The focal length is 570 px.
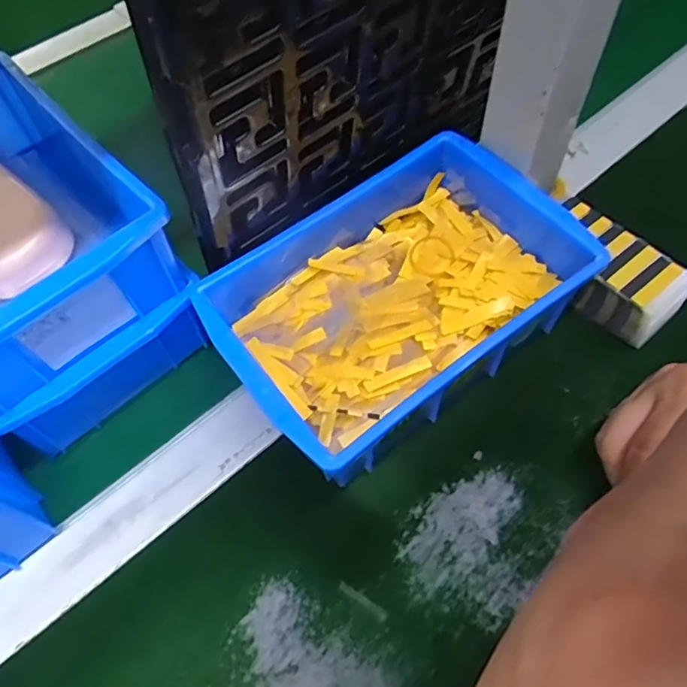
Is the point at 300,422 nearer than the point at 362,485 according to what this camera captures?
Yes

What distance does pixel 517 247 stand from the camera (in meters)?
0.35

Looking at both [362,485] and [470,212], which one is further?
[470,212]

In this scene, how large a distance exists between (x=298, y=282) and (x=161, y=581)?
0.592 feet

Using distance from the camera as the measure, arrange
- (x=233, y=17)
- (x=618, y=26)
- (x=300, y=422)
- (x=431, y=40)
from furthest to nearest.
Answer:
(x=618, y=26)
(x=431, y=40)
(x=300, y=422)
(x=233, y=17)

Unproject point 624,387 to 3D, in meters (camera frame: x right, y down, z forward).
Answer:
(0.167, 0.026, 0.341)

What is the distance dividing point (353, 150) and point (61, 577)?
28.3cm

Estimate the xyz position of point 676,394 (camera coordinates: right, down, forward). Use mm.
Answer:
(156, 24, 269)

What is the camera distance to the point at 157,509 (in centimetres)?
31.8

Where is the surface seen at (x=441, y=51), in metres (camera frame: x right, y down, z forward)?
(0.054, -0.162, 0.317)

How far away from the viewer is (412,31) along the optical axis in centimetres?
28.8

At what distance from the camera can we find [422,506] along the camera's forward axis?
310 millimetres

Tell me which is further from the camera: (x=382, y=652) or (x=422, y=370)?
(x=422, y=370)

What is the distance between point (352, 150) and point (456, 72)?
8.4 centimetres

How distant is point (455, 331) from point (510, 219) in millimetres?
83

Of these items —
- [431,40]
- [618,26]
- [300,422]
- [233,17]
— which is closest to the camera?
[233,17]

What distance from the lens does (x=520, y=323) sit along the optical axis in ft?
0.96

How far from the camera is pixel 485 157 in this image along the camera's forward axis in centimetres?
34.3

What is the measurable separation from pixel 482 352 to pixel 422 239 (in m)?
0.11

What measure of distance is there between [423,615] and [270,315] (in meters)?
0.18

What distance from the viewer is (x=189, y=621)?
0.29 m

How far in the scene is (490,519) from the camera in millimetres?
305

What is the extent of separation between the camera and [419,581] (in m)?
0.29
